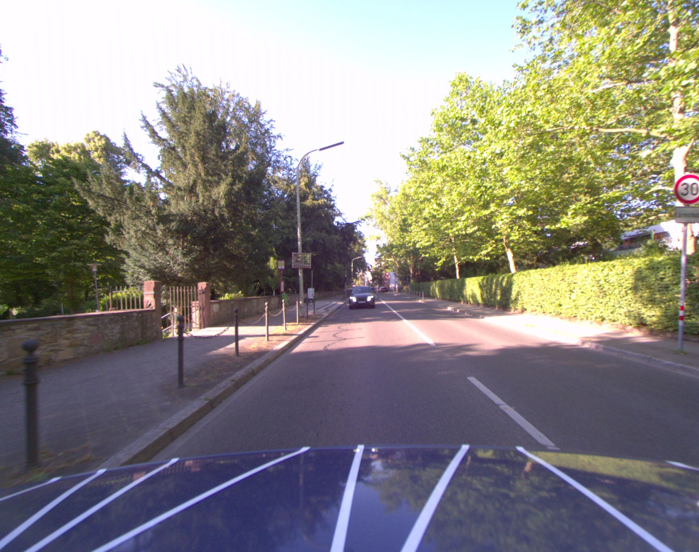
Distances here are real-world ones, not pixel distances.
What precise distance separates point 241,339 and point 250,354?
7.75ft

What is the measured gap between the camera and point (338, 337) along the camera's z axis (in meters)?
10.2

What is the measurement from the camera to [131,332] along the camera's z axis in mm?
7617

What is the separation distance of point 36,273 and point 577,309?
27.3 m

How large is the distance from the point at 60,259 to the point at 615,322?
2529 cm

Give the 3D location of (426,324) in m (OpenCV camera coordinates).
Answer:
(3.16, 1.99, 12.35)

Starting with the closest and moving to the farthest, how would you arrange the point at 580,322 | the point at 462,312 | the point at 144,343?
1. the point at 144,343
2. the point at 580,322
3. the point at 462,312

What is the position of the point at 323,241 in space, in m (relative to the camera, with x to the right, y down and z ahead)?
(-2.75, -3.68, 33.61)

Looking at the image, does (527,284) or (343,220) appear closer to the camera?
(527,284)

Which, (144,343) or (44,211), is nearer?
(144,343)

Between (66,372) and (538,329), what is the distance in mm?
12304

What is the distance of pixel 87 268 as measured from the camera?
19.9 metres

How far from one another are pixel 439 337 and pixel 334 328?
4618 millimetres

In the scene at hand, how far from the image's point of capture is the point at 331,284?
55075 mm

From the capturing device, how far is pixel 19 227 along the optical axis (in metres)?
19.2

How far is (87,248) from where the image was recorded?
65.1ft

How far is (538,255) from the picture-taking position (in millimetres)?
36762

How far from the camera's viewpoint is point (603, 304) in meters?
9.19

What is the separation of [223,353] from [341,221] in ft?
122

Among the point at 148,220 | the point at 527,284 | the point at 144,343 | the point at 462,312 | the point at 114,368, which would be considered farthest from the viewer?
the point at 462,312

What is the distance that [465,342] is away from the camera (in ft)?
27.6

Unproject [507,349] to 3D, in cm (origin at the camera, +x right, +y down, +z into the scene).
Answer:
(394, 182, 744)

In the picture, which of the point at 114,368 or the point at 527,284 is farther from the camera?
the point at 527,284
